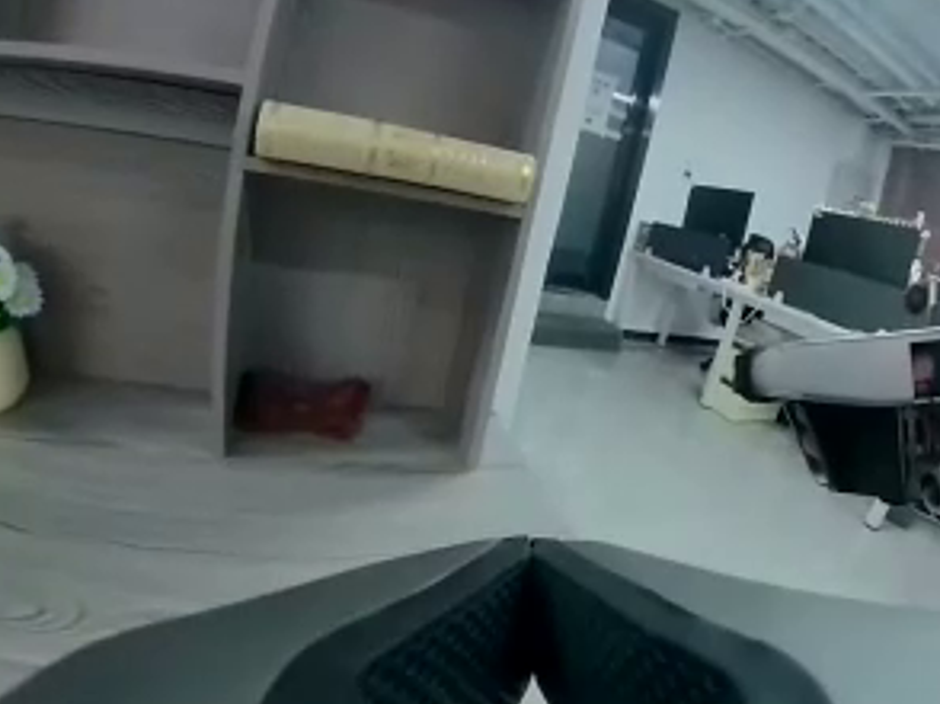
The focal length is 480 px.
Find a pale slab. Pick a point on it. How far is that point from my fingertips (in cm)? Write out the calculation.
Where the fingertips would meet: pixel (568, 508), depth ≈ 11.0 cm
Pale slab: pixel (394, 145), depth ≈ 37.0 cm
Forward = object depth − fingertip depth = 37.0 − 11.0 = 26.0 cm
Right of the fingertips ≈ -12.0 cm
Down from the fingertips ≈ -16.6 cm
Distance = √(forward² + right² + down²) = √(26.0² + (-12.0)² + (-16.6)²) = 33.1 cm
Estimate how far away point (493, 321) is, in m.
0.489
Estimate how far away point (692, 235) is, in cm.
346.0
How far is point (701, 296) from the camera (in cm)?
420.6
